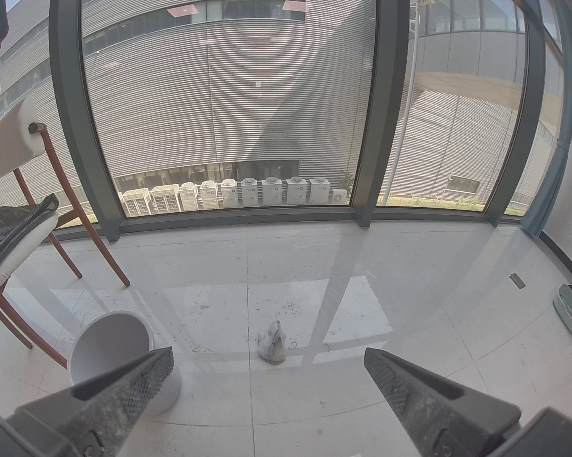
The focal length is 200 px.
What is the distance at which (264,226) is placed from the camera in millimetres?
1115

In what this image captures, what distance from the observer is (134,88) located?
0.711 m

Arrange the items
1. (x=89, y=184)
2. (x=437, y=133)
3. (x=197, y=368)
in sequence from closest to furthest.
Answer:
(x=197, y=368), (x=89, y=184), (x=437, y=133)

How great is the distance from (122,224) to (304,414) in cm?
129.5

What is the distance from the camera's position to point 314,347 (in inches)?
22.57

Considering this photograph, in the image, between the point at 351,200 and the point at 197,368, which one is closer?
the point at 197,368

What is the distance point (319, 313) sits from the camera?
2.229 ft

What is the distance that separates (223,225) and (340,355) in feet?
2.841

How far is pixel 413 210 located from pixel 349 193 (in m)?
0.507

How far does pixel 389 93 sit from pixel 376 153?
291mm

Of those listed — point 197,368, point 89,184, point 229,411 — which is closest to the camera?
point 229,411

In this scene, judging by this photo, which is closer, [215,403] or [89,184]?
[215,403]

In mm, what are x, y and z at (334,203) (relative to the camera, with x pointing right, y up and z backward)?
(301, 159, -1247)

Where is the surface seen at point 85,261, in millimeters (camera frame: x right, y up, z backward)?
(-1090, -145, -785)

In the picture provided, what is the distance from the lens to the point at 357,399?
1.422 ft

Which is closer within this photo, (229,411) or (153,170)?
(229,411)

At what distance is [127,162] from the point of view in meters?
0.888

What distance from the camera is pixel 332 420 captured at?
389mm

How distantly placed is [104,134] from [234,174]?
0.748 meters

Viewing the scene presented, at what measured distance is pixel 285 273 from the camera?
2.731 feet

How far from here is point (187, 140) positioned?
91.3cm

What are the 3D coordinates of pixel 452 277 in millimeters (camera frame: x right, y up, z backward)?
(860, -224, -848)

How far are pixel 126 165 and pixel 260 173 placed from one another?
0.740 meters
